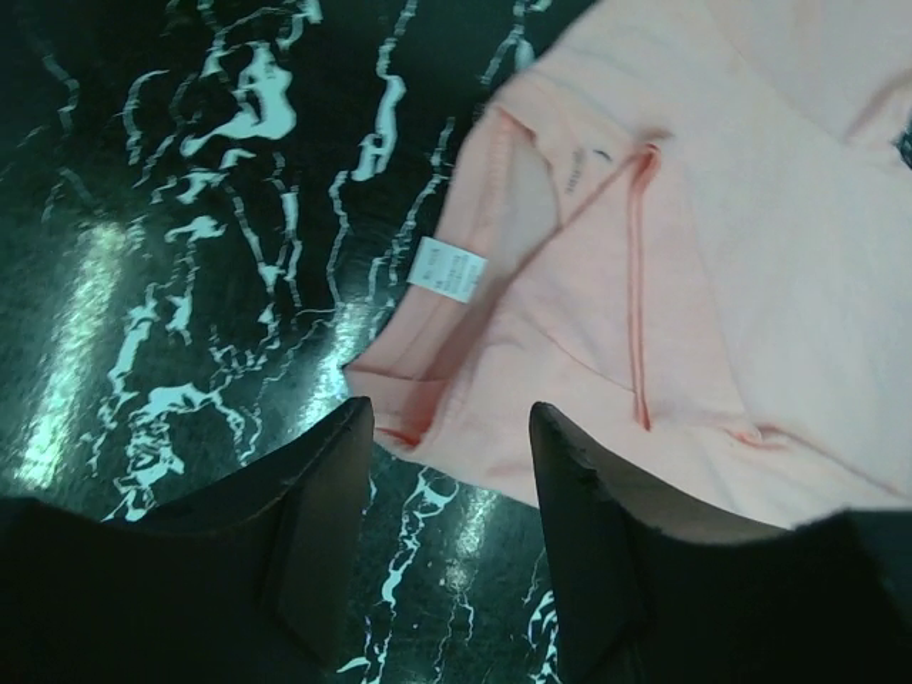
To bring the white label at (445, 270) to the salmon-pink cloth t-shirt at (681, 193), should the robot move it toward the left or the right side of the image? right
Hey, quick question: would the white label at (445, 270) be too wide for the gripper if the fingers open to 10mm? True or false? True.
